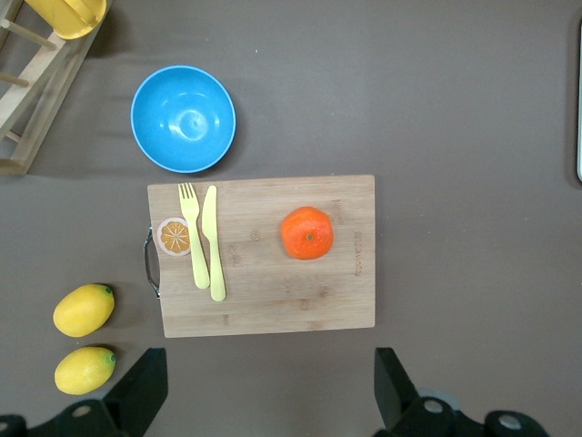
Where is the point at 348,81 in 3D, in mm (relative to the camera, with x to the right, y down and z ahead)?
(79, -203, 505)

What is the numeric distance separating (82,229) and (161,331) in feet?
0.647

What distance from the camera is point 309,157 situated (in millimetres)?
521

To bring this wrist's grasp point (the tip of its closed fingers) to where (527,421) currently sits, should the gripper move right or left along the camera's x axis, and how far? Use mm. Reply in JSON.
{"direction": "right", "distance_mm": 73}

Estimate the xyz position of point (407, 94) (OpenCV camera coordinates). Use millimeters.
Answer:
(166, -186, 511)

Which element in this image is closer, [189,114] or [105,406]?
[105,406]

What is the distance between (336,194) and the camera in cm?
51.7

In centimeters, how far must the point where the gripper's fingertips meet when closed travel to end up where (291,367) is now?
44.5

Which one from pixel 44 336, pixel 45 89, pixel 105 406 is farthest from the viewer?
pixel 44 336

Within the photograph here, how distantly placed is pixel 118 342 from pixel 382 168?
1.620 feet

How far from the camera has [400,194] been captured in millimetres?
534

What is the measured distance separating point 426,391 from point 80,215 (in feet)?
2.038

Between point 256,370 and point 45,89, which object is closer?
point 45,89

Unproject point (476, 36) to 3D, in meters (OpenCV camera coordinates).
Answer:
(0.261, -0.266, 0.501)

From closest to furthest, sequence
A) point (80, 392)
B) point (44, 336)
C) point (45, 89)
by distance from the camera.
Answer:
1. point (45, 89)
2. point (80, 392)
3. point (44, 336)

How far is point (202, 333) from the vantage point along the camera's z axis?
54.6cm

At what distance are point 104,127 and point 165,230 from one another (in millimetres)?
171

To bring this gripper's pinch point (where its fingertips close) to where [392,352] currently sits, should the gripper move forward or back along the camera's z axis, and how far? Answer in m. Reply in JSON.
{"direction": "back", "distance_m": 0.023}

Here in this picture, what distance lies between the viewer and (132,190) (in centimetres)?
51.9

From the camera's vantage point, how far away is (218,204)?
513 millimetres

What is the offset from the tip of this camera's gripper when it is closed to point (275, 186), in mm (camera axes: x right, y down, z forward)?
(-16, -115, 348)

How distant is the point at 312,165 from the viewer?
52.3 centimetres

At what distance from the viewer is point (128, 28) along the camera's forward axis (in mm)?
484

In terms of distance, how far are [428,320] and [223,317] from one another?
328 millimetres

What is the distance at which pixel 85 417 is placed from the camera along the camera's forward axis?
0.330ft

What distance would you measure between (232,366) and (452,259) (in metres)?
0.391

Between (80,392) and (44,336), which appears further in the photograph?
(44,336)
